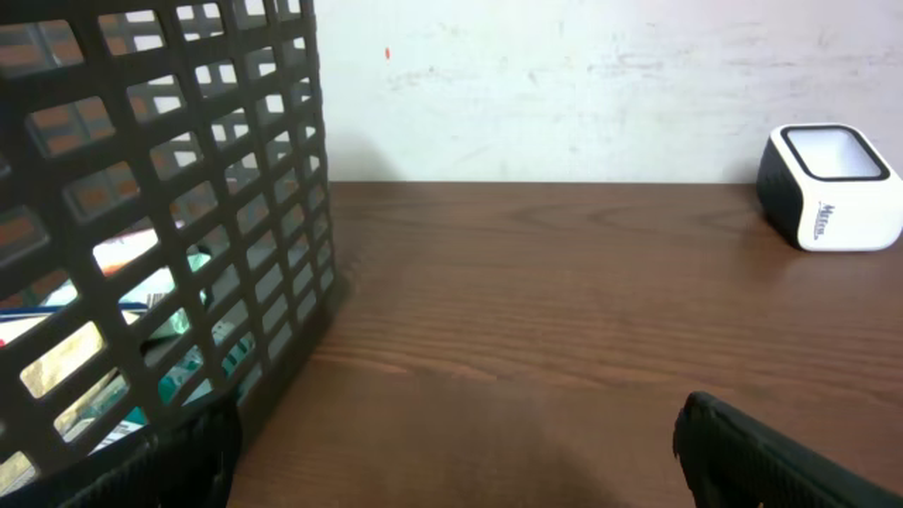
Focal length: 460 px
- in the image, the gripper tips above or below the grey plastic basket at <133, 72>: below
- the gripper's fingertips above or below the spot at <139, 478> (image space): above
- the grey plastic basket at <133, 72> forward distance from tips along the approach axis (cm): 10.3
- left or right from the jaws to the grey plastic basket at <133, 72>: left
